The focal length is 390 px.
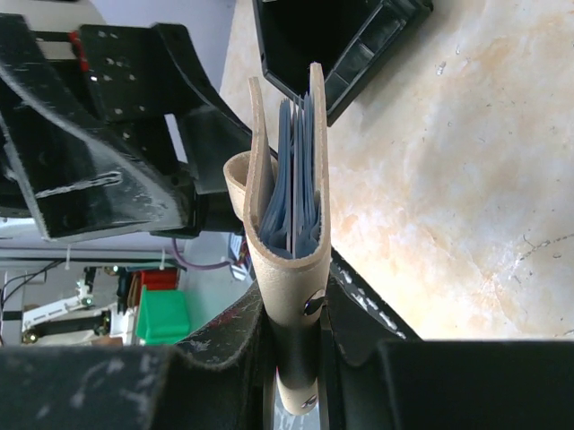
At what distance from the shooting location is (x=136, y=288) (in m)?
0.887

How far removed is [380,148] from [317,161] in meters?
0.216

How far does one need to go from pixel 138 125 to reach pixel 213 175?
5.1cm

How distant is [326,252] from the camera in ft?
0.276

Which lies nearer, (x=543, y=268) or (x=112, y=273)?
(x=543, y=268)

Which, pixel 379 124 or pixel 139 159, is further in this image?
pixel 379 124

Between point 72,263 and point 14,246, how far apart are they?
0.316 ft

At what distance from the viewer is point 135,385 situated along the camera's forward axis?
0.105 ft

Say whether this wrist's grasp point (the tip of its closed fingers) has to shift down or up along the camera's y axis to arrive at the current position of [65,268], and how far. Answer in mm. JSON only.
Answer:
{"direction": "down", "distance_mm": 80}

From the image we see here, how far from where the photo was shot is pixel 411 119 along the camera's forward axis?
10.62 inches

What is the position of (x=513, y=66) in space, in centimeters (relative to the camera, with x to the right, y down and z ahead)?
(12.3, -8.1, 20.2)

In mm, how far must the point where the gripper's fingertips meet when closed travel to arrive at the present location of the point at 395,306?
152

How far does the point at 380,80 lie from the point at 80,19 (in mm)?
205

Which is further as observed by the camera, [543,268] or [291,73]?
[291,73]

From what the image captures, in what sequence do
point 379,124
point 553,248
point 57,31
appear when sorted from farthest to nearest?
point 379,124, point 57,31, point 553,248

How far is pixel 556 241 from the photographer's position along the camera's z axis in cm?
17.8

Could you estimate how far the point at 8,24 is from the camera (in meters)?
0.169

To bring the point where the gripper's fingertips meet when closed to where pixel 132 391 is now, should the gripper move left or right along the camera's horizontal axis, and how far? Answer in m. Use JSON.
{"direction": "left", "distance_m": 0.018}

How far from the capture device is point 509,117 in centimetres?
20.3

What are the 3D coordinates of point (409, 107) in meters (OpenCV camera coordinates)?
(0.088, -0.077, 0.273)

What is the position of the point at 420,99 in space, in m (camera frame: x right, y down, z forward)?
(0.093, -0.080, 0.264)

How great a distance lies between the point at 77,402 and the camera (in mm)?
31

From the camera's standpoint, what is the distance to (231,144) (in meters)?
0.215

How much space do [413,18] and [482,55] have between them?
4.7cm

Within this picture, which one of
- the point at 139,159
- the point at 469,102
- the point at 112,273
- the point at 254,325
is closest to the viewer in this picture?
the point at 254,325

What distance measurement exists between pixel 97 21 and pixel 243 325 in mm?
206

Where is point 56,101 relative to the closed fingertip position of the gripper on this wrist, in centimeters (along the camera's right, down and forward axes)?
(-10.0, -6.8, 1.6)
